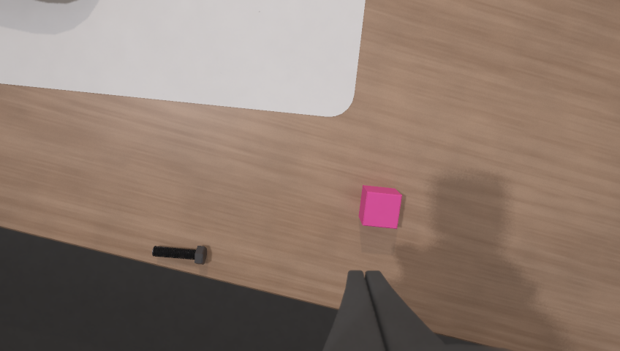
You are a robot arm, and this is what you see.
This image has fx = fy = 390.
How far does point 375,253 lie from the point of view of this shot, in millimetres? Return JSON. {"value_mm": 295}
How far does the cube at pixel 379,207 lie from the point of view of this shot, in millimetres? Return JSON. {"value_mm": 264}
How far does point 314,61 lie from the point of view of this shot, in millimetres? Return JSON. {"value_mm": 270}
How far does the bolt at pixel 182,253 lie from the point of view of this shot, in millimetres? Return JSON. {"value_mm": 285}
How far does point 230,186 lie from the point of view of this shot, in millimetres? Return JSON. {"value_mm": 286}
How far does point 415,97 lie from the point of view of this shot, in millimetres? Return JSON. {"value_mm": 275}
